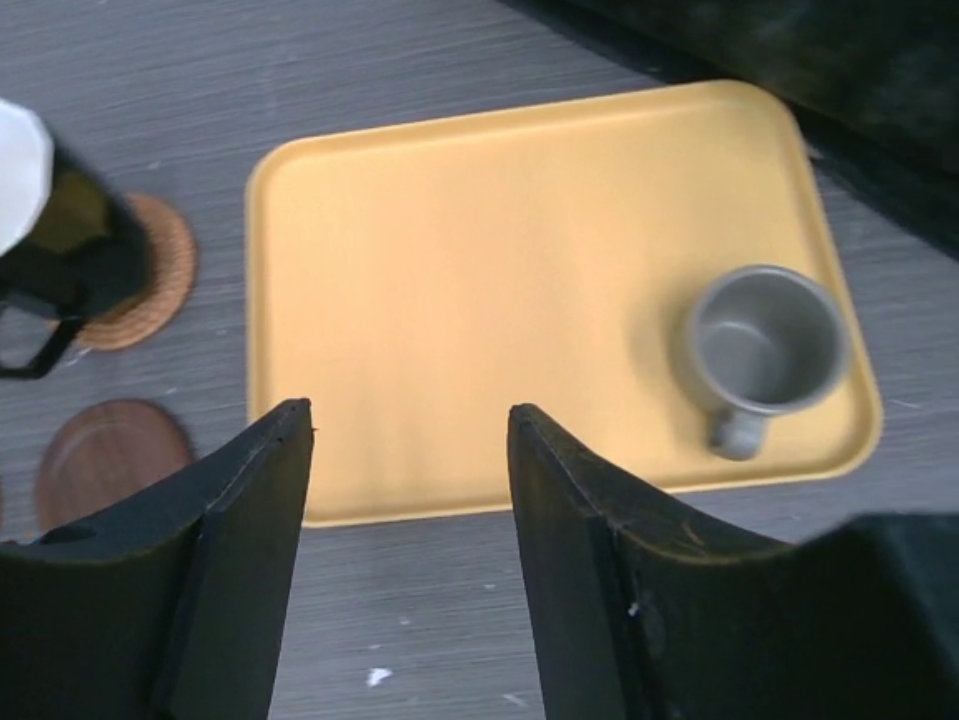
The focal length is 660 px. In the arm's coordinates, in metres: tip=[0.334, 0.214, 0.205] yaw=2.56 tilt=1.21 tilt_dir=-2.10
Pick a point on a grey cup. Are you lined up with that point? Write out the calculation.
Grey cup: pixel (765, 342)
Spot straight below the gripper: (462, 496)
Offset right in the image ≈ 0.153 m
Offset up in the image ≈ 0.072 m
Image right, in the arm's axes = (cos(yaw), sin(yaw)) = (cos(2.56), sin(2.56)) = (-0.836, 0.549)
Image up, in the arm's axes = (-sin(yaw), cos(yaw)) = (-0.549, -0.836)
Move = offset right · image right + offset up · image up = 0.153 · (-0.836, 0.549) + 0.072 · (-0.549, -0.836) = (-0.167, 0.024) m
New position = tip + move = (0.334, 0.214) + (-0.167, 0.024) = (0.167, 0.238) m
Length of the move = √((-0.167)² + 0.024²) = 0.169 m
Lined up (within 0.02 m)? 0.169 ≥ 0.02, so no
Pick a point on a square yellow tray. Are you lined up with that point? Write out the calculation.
Square yellow tray: pixel (453, 270)
Spot straight below the gripper: (462, 496)
Offset right in the image ≈ -0.002 m
Offset up in the image ≈ 0.122 m
Image right, in the arm's axes = (cos(yaw), sin(yaw)) = (cos(2.56), sin(2.56)) = (-0.836, 0.549)
Image up, in the arm's axes = (-sin(yaw), cos(yaw)) = (-0.549, -0.836)
Move = offset right · image right + offset up · image up = -0.002 · (-0.836, 0.549) + 0.122 · (-0.549, -0.836) = (-0.065, -0.103) m
New position = tip + move = (0.334, 0.214) + (-0.065, -0.103) = (0.269, 0.111) m
Length of the move = √((-0.065)² + (-0.103)²) = 0.122 m
Lined up (within 0.02 m)? 0.122 ≥ 0.02, so no
